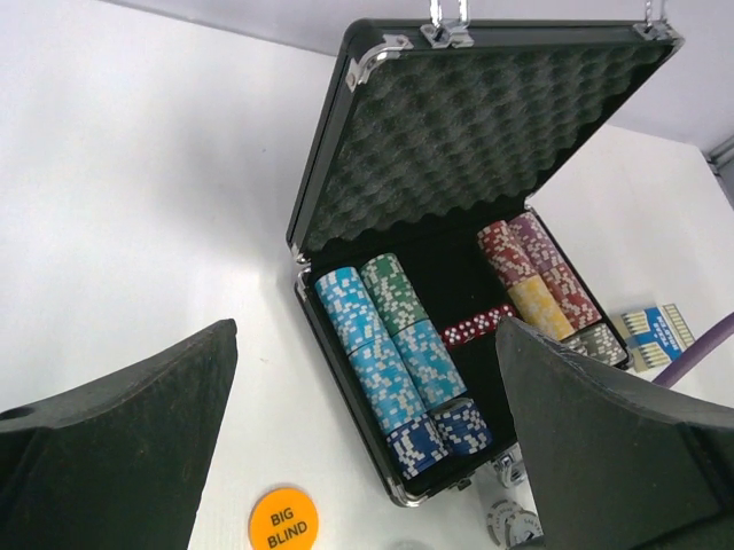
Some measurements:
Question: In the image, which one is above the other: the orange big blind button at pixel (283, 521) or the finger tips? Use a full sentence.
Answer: In the image, the finger tips are above the orange big blind button at pixel (283, 521).

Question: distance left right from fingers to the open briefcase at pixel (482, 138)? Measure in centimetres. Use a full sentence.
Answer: Lining my fingers up with the open briefcase at pixel (482, 138) takes a sideways move of 9.3 cm right.

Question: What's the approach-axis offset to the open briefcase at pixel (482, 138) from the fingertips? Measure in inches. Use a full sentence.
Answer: Along the gripper's pointing direction, the open briefcase at pixel (482, 138) lies ahead of the fingertips by 9.3 in.

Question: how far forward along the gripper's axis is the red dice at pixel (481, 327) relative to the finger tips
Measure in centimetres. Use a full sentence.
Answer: To be level with the red dice at pixel (481, 327), the gripper must still advance 15.1 cm.

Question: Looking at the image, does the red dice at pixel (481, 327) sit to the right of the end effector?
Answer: yes

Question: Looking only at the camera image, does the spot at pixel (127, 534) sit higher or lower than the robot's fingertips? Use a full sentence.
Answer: In the camera image, the spot at pixel (127, 534) appears lower than the robot's fingertips.

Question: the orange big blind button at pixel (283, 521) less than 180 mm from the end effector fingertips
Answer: no

